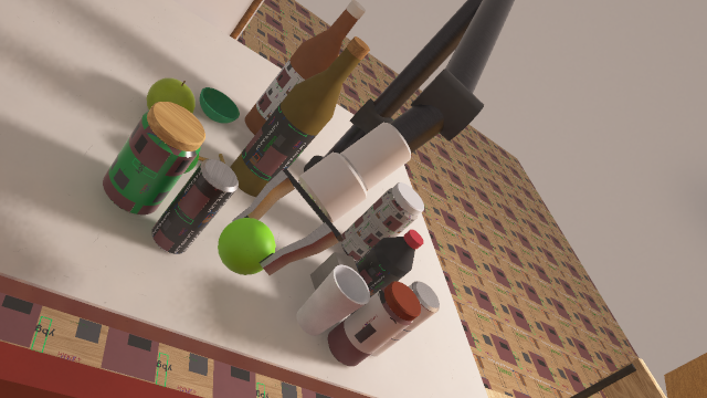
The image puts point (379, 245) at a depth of 88.6 cm.
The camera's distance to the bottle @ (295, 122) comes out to 85.2 cm.
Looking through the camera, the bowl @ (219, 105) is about 103.9 cm away.
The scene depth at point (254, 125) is 106.7 cm.
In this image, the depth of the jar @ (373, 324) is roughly 75.3 cm.
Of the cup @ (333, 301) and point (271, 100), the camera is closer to the cup @ (333, 301).
